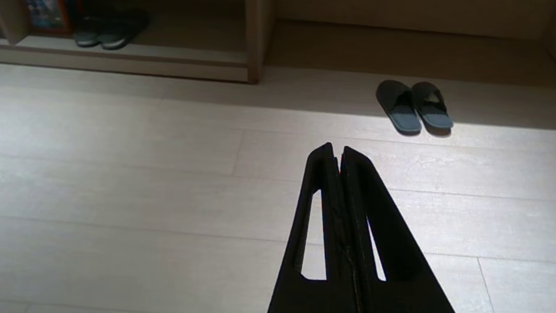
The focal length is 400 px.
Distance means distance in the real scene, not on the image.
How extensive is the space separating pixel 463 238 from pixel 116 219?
814 millimetres

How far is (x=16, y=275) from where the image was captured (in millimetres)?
823

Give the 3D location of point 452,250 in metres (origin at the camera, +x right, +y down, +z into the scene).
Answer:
(0.402, 0.217, 0.866)

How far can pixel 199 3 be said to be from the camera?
1.684m

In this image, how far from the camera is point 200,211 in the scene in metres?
0.953

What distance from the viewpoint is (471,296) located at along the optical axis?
78.2 cm

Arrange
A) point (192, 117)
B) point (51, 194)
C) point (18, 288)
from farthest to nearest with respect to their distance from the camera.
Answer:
point (192, 117) > point (51, 194) > point (18, 288)

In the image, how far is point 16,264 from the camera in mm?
843

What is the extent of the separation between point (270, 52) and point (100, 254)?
3.200 ft

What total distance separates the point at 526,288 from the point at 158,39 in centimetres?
135.3

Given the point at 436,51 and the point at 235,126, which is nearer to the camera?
the point at 235,126

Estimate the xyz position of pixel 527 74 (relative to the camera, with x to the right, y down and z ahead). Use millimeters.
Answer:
(958, -317, 1447)

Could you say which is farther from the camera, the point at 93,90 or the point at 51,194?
the point at 93,90

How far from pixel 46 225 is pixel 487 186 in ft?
3.596

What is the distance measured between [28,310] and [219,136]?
0.613 m

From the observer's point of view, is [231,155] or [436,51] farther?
[436,51]

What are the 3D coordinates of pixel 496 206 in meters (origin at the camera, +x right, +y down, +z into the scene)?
(0.563, 0.128, 0.968)

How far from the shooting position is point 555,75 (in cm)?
144.9

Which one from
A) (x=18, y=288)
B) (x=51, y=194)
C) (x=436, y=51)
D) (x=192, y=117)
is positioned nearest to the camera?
(x=18, y=288)

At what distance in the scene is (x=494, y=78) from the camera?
1.424 m

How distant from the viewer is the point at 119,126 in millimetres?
1191

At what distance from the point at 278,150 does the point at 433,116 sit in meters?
0.511

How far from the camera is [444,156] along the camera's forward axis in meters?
1.108
